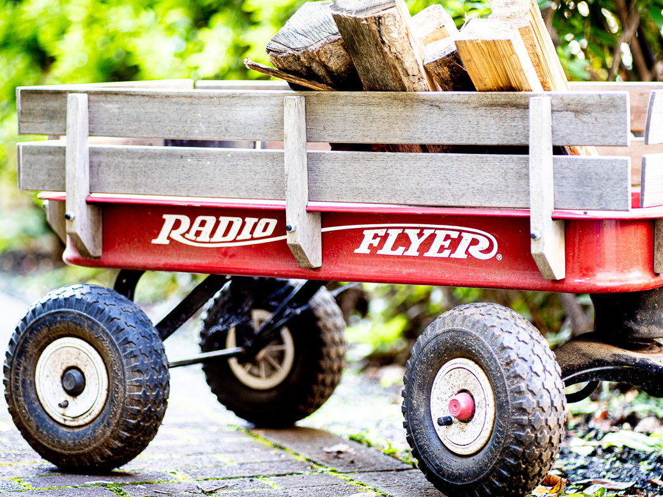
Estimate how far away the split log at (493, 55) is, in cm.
303.7
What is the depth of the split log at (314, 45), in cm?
326.8
